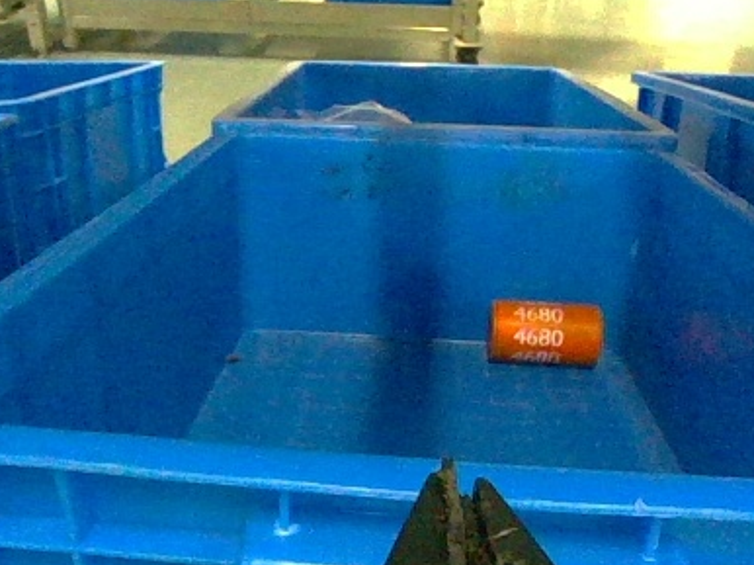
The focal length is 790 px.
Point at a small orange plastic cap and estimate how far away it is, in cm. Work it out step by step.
Position in the image: (532, 333)
Endpoints: (491, 330), (602, 336)
Size in pixels = sqrt((602 - 491)^2 + (336 - 330)^2) = 111 px
Actual size ≈ 7.8 cm
Depth = focal length * actual size / size in pixels = 790 * 7.8 / 111 = 55.5 cm
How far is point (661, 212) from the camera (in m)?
0.518
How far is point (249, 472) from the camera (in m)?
0.172
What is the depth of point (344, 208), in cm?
57.3
